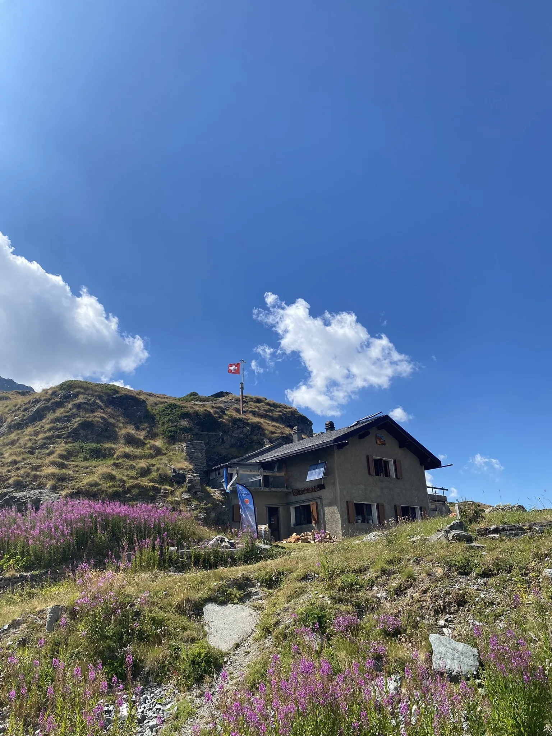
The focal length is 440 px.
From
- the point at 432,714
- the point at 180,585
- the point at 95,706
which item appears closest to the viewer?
the point at 432,714

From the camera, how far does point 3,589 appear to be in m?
11.6

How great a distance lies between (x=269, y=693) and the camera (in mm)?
5156

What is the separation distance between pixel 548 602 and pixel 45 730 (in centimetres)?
679

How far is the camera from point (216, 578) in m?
10.7

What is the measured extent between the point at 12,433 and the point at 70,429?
503 cm

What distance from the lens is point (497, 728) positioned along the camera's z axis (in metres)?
3.83

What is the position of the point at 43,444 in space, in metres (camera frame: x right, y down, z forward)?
(-18.33, 6.05, 35.00)

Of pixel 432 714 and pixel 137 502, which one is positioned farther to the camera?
pixel 137 502

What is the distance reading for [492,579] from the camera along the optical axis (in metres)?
8.11

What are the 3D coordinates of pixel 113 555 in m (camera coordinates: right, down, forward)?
(-4.80, 5.53, 13.08)

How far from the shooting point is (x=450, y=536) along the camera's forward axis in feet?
36.1

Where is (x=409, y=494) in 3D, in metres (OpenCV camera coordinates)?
(8.34, 7.89, 27.72)

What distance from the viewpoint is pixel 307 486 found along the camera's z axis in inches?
969

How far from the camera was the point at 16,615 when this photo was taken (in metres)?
8.84

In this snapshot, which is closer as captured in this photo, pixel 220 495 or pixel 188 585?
pixel 188 585

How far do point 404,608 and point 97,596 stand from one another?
5.80m

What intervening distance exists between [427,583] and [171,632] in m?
4.85

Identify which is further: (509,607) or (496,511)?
(496,511)

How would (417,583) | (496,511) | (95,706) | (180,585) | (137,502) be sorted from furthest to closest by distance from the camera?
(137,502), (496,511), (180,585), (417,583), (95,706)

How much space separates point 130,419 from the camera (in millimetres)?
43656

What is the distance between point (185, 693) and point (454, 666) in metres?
3.81

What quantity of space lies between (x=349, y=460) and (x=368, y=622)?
17.0 metres
